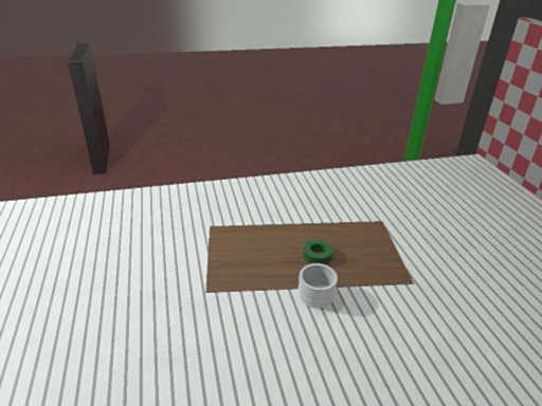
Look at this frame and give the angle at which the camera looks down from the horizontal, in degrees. 33°
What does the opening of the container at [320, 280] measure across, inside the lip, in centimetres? 6 centimeters
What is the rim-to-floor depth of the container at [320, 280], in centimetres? 4 centimeters
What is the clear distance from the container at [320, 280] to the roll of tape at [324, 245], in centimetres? 5 centimeters
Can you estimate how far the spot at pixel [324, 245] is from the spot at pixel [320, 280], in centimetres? 10 centimeters
